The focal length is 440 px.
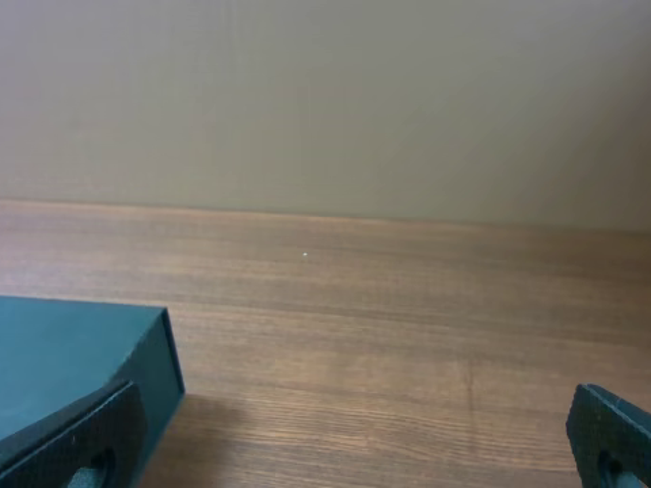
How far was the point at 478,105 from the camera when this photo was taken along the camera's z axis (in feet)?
1.786

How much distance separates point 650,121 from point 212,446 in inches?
23.98

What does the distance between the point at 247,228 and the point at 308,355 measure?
0.893 feet

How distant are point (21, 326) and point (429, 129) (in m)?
0.475

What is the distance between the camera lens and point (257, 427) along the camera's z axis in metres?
0.320

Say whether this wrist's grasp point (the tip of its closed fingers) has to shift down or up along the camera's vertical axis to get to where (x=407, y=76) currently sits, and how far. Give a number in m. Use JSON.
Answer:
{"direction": "up", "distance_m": 0.244}

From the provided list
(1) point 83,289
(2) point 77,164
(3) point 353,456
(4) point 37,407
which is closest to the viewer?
(4) point 37,407

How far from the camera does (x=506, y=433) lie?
307mm

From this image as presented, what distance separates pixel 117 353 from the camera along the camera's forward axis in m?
0.272

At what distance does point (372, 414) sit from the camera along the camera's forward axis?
0.326 m

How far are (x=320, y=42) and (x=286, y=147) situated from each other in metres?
0.142

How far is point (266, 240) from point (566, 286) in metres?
0.364

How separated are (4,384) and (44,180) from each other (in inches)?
21.06

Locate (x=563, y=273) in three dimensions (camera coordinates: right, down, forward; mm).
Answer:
(281, 34, 496)

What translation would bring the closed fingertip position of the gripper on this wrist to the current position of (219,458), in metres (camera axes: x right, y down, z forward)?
(-0.077, 0.109, 0.203)

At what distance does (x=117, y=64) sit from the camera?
588 millimetres

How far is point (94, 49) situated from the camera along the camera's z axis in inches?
22.94

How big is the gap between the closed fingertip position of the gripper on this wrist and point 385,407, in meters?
0.257

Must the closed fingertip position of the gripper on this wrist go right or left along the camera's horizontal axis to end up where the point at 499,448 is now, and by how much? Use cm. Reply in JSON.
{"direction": "right", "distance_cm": 11.4}

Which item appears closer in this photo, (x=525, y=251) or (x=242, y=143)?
(x=525, y=251)

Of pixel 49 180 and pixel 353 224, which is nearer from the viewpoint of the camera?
pixel 353 224

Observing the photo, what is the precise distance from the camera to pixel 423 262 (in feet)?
1.717

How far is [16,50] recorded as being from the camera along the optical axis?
23.57 inches

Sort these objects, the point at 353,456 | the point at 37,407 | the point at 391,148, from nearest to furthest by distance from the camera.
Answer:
the point at 37,407
the point at 353,456
the point at 391,148

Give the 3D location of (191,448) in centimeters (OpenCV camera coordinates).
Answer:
(-9.0, 13.9, 30.6)

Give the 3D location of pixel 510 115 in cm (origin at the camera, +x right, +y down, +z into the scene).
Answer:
(23.8, -16.4, 54.5)

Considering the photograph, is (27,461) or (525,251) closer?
(27,461)
